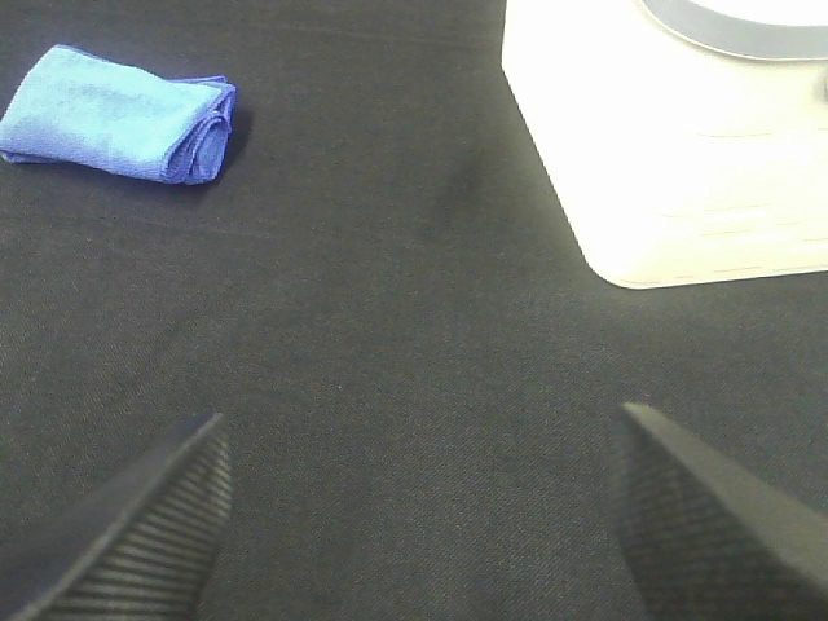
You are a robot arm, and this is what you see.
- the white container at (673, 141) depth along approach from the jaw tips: 25 cm
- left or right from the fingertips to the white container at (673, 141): right
